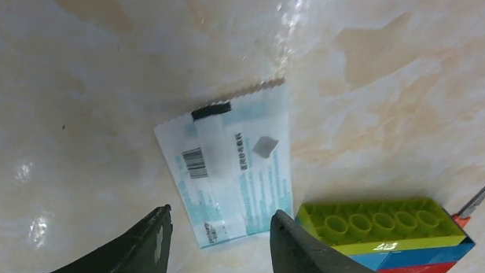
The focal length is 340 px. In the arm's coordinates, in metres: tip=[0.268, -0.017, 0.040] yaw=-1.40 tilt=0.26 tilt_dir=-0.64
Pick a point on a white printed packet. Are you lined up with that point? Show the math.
White printed packet: at (225, 143)
Going straight down, the gripper lands at: (207, 180)
Offset right in the picture: about 0.008 m
Offset up in the picture: about 0.021 m
Picture right, in the arm's axes = (cos(yaw), sin(yaw)) = (cos(-1.40), sin(-1.40)) = (0.170, -0.985)
Picture up, in the arm's axes = (-sin(yaw), cos(yaw)) = (0.985, 0.170)
Move = offset right * picture right + offset up * picture up = 0.008 * (0.170, -0.985) + 0.021 * (0.985, 0.170) = (0.022, -0.004) m
New position = tip + move = (0.268, -0.017) + (0.022, -0.004) = (0.290, -0.021) m
Length of the move = sqrt(0.022^2 + (-0.004)^2) = 0.022 m
Lined up (within 0.02 m)? 0.022 >= 0.02, so no
